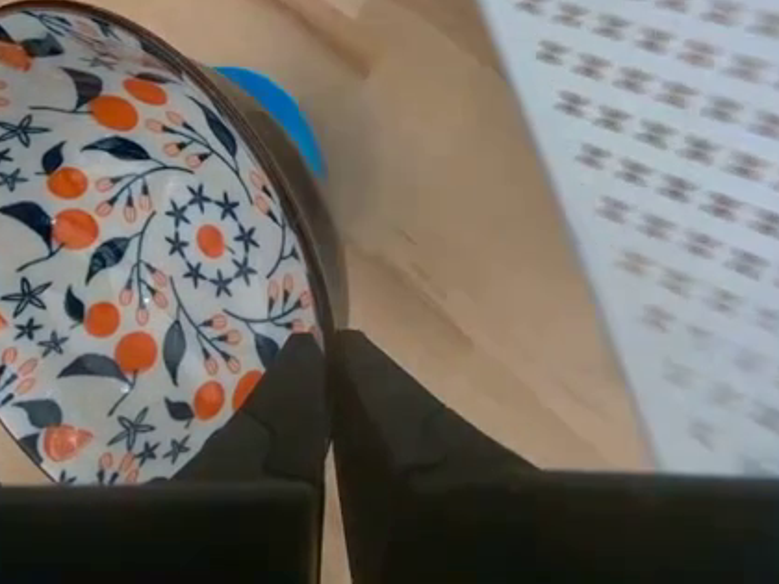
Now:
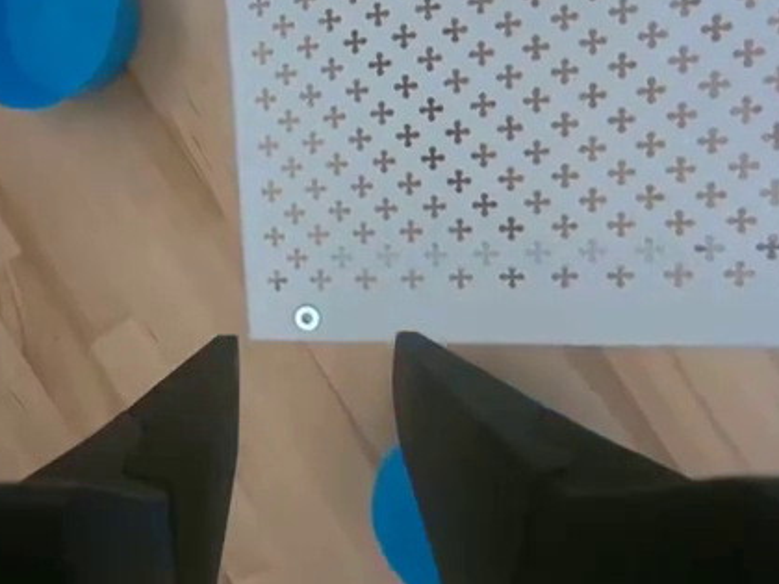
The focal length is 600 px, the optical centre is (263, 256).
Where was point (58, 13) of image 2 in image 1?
hidden
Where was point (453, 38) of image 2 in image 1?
out of view
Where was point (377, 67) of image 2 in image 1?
[764, 130]
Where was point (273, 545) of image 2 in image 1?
out of view
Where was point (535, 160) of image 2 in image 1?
out of view
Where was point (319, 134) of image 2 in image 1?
[704, 231]
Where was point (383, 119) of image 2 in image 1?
out of view
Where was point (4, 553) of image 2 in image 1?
on the gripper
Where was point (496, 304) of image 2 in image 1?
out of view
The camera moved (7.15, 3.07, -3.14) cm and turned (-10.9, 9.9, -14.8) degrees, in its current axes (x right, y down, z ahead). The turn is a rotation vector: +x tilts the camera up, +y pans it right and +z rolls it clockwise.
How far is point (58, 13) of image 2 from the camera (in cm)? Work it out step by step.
In image 1: hidden, so can't triangulate
Depth ≈ 37.1 cm
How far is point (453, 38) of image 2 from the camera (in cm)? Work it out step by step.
In image 1: out of view, so can't triangulate
Depth ≈ 19.1 cm
